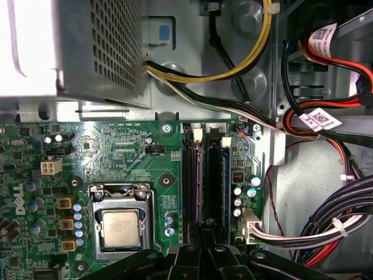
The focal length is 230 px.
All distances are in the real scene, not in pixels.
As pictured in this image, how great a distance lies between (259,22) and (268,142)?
3.94 inches

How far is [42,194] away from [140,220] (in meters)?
0.085

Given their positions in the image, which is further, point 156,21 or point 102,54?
point 156,21

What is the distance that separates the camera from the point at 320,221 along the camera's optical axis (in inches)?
6.04

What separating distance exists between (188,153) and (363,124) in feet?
0.378

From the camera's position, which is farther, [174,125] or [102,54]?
[174,125]

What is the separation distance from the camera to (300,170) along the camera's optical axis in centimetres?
21.3

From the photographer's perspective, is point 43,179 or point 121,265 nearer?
point 121,265

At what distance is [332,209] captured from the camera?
0.149m

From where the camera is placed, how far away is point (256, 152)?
0.192 m

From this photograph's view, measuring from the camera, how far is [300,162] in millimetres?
212

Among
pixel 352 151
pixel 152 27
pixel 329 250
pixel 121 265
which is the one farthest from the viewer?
pixel 152 27

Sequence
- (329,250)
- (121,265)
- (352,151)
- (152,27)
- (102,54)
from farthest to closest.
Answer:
(152,27), (352,151), (329,250), (121,265), (102,54)

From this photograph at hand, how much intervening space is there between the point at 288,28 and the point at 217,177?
0.434 feet

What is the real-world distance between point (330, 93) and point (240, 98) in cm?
7.6

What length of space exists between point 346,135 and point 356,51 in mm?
71

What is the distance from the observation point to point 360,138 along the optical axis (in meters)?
0.127

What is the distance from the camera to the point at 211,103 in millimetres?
183

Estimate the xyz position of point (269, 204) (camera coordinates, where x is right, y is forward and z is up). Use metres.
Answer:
(0.076, 0.209, -0.055)

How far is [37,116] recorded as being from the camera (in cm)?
18.8

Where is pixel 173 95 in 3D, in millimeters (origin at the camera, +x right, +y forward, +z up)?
(-10, 194, 40)

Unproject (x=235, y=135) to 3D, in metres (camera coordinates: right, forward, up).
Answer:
(0.041, 0.190, 0.006)

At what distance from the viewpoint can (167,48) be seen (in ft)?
0.624
